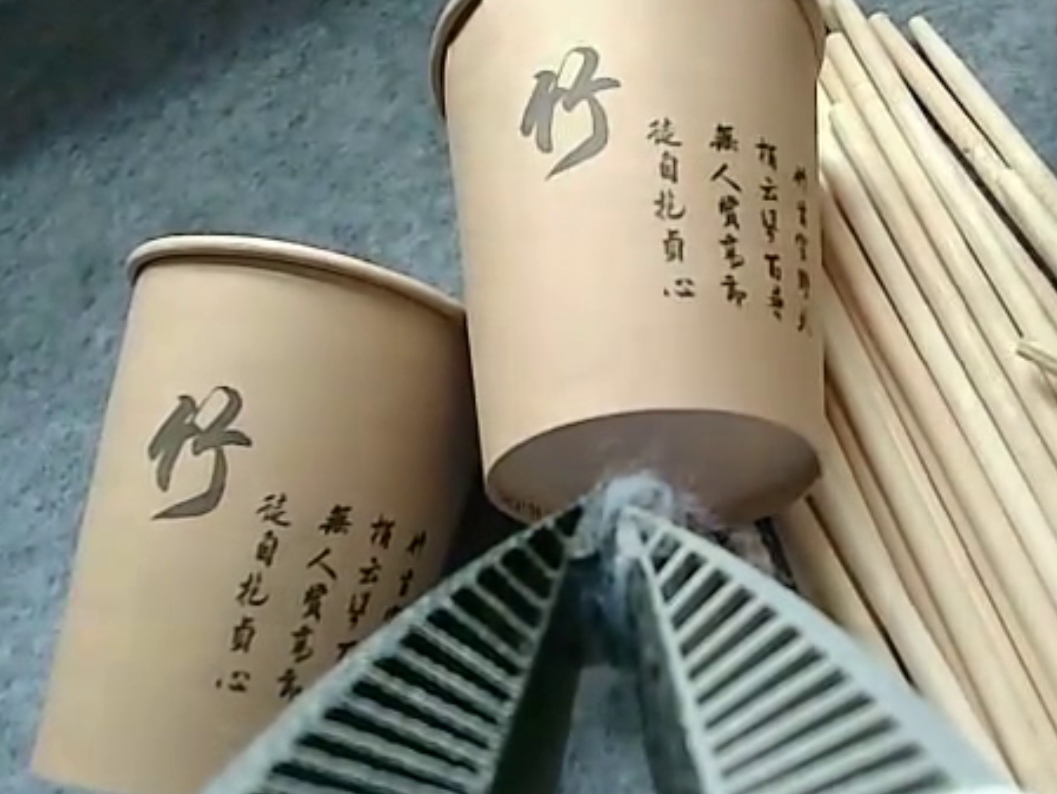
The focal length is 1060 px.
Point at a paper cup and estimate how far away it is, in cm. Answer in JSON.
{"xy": [283, 472], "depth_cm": 16.8}
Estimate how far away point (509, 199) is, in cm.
16.3
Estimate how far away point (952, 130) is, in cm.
22.6
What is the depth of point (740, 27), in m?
0.172
